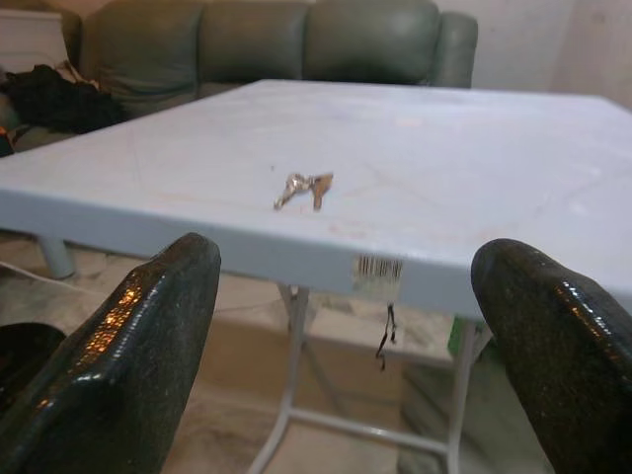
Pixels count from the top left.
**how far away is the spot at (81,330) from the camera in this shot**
6.1 cm

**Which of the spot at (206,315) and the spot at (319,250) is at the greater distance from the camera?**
The spot at (319,250)

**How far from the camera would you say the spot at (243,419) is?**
94.9 cm

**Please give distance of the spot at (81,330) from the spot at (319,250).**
20.2 cm

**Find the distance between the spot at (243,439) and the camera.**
89.9 cm

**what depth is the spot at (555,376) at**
7.0 cm

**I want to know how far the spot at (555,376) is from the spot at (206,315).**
7.1 cm

